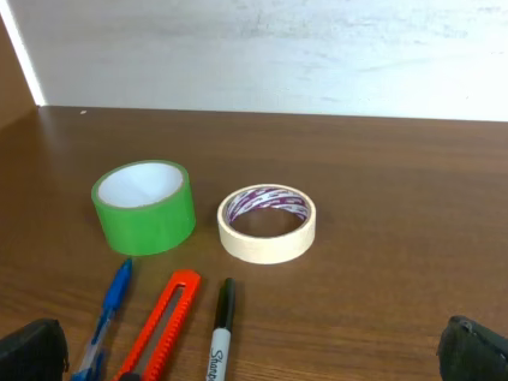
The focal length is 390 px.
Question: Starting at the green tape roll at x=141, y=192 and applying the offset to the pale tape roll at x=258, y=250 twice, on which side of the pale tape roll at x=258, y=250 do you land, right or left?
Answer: Right.

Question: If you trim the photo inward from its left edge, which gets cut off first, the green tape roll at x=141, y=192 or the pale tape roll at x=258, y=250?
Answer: The green tape roll.

